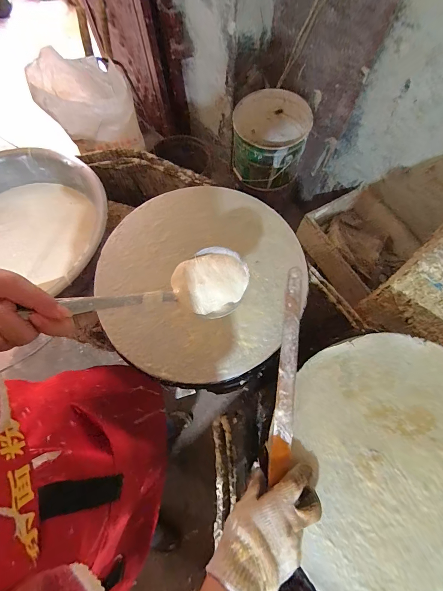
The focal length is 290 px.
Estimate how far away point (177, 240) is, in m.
0.52
